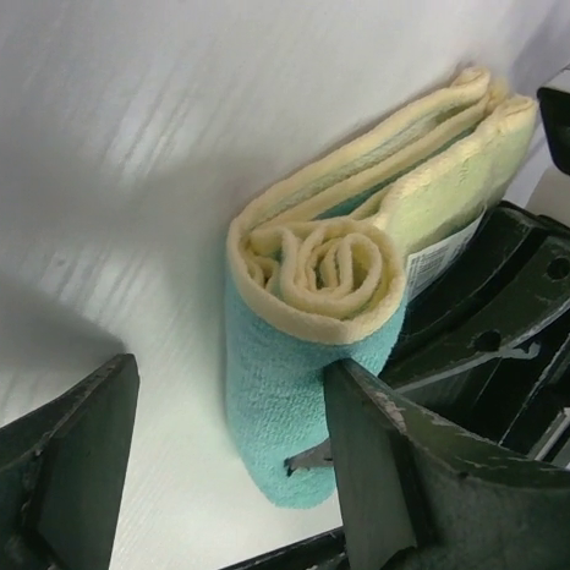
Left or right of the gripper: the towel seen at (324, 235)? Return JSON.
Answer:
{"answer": "right"}
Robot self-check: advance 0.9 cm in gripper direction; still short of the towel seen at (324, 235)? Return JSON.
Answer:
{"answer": true}
